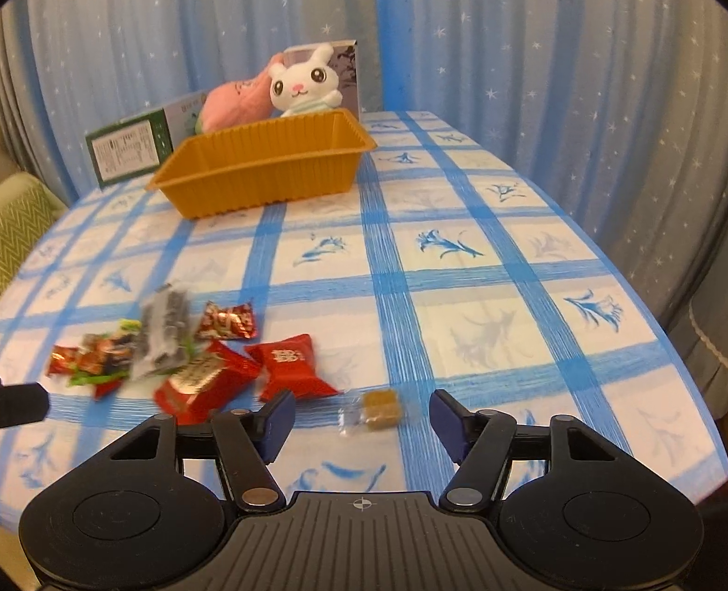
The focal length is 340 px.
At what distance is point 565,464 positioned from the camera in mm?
59

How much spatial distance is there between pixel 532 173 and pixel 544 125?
140mm

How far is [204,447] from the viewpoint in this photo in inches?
3.04

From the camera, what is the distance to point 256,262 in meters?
0.325

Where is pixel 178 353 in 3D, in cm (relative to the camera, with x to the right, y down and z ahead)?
(-11.7, 3.5, 19.5)

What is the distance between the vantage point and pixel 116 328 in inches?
10.47

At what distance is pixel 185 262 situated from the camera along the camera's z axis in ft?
1.096

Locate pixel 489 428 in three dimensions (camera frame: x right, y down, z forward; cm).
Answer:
(3.3, 3.4, 8.1)

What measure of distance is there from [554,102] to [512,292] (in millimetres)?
716

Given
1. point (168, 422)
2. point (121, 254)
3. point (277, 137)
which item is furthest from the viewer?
point (277, 137)

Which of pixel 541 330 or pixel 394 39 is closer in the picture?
pixel 541 330

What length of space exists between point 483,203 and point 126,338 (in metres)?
0.394

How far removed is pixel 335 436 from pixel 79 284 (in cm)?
36.9

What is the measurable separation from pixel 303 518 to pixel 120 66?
1288mm

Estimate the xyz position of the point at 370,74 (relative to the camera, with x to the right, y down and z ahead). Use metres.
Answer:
(0.017, -0.543, 0.729)

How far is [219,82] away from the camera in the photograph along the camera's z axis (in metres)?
0.789

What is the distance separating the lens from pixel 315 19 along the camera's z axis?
2.002 feet

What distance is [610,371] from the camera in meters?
0.206

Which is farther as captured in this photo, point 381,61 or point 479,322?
point 381,61

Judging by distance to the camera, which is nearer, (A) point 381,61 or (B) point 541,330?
(B) point 541,330

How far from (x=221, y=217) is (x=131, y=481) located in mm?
397

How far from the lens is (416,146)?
0.539 m

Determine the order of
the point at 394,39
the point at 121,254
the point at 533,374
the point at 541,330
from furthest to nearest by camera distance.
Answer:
the point at 394,39 > the point at 121,254 > the point at 541,330 > the point at 533,374
